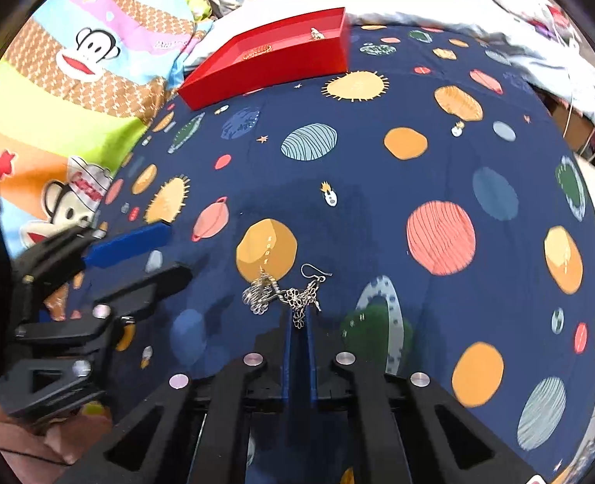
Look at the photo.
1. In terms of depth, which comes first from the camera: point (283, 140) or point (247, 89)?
Point (283, 140)
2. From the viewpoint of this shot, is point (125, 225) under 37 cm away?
Yes
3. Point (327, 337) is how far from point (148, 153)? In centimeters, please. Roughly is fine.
Around 38 cm
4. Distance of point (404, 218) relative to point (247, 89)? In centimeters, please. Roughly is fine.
Around 27 cm
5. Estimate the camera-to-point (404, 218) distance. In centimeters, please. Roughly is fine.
Around 14 cm
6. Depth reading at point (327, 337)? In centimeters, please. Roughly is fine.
Around 9 cm
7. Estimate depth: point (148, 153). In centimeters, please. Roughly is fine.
Around 31 cm
